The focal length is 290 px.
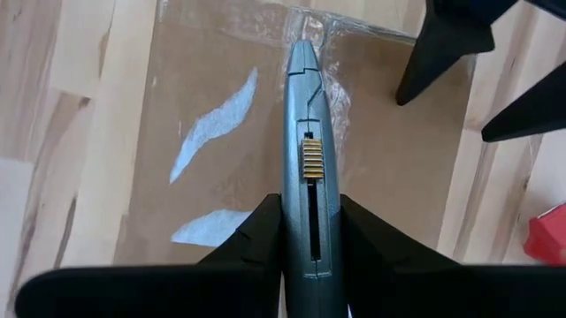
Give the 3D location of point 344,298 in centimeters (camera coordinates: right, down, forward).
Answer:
(1.8, 3.9, 8.1)

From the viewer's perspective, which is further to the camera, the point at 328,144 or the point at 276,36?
the point at 276,36

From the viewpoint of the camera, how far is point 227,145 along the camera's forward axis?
186 mm

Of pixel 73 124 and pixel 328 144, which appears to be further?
pixel 73 124

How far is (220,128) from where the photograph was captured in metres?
0.185

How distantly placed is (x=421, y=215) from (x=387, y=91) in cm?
8.8

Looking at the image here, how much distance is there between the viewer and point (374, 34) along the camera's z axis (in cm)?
18.6

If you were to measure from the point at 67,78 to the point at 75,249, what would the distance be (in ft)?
0.532

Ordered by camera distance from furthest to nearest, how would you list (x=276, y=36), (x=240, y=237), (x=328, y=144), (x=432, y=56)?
1. (x=276, y=36)
2. (x=432, y=56)
3. (x=328, y=144)
4. (x=240, y=237)

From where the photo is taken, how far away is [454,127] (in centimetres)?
19.6

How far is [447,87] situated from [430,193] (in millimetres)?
73

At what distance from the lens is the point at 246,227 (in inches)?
3.00

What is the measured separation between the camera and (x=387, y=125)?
0.631 ft

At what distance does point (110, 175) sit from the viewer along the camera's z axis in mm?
270

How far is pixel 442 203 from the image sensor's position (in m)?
0.198

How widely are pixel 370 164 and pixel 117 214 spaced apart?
23.7 cm

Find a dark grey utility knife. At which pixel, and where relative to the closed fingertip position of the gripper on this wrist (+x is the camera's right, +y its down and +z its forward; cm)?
(304, 140), offset (-0.3, -2.4, -2.0)

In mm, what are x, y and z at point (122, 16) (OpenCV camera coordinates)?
(-143, -130, 258)
